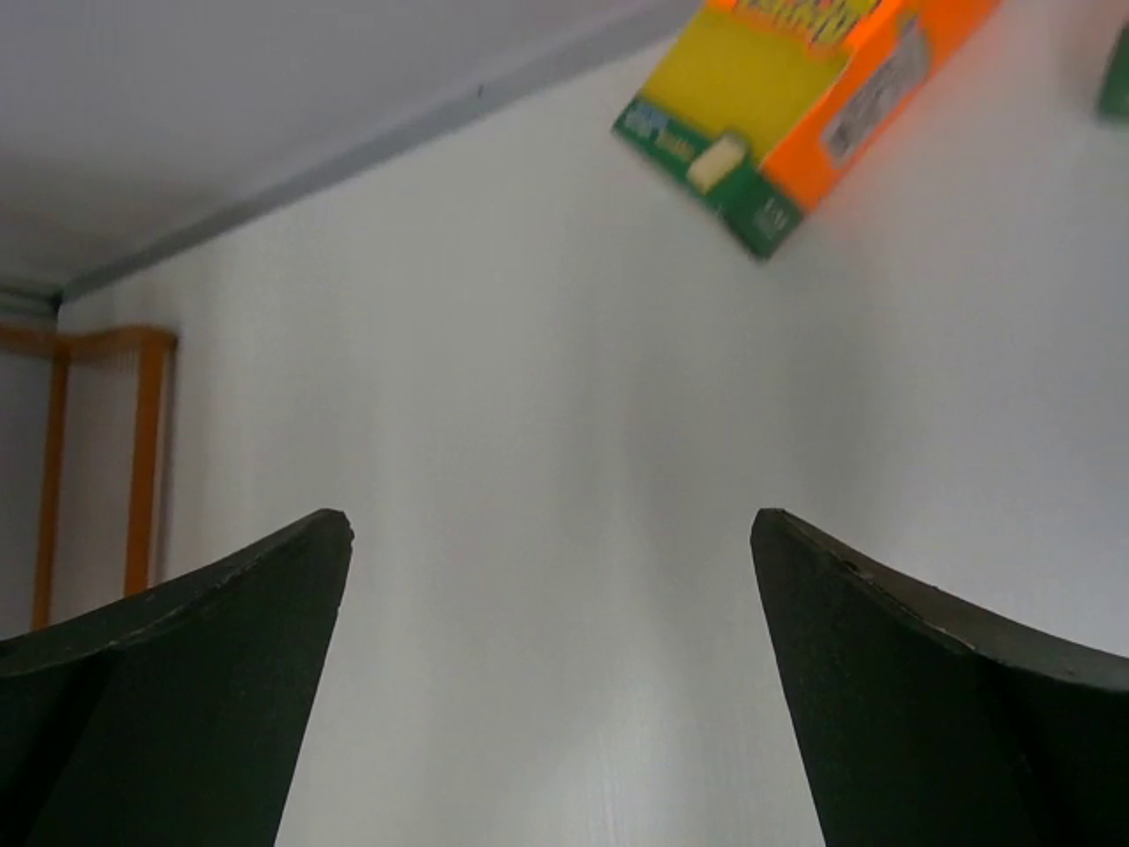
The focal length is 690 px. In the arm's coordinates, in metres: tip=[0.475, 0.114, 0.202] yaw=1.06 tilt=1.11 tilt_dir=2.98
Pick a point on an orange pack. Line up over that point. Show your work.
Orange pack: pixel (770, 92)
Spot straight below the gripper: (791, 522)
Offset right in the picture ~ 0.019 m (measured in the arm's xy plane; from this camera angle, the point appears left of the landing spot)
Offset up in the picture ~ 0.157 m
Picture right, in the arm's axes = (cos(yaw), sin(yaw)) = (cos(1.06), sin(1.06)) = (0.489, 0.872)
Picture up, in the arm's axes = (-sin(yaw), cos(yaw)) = (-0.872, 0.489)
Move = offset right * picture right + offset up * picture up = 0.019 * (0.489, 0.872) + 0.157 * (-0.872, 0.489) = (-0.128, 0.093) m
Target = tip + move = (0.475, 0.114) + (-0.128, 0.093) = (0.347, 0.207) m
Distance to move = sqrt((-0.128)**2 + 0.093**2) = 0.158 m
Already lined up (within 0.02 m)? 0.158 >= 0.02, so no
